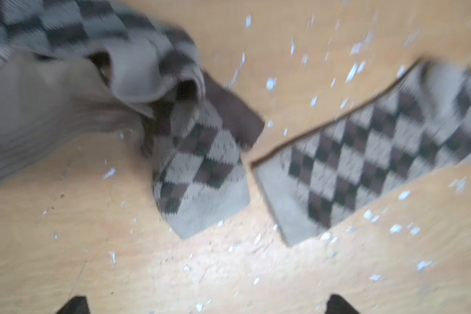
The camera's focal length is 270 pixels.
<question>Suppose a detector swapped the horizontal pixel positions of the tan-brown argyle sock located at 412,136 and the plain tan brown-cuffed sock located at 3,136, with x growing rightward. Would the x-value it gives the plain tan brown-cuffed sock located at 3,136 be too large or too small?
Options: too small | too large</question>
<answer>too large</answer>
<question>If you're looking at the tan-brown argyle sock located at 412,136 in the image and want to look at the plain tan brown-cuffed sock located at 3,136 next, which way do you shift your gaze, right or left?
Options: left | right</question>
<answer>left</answer>
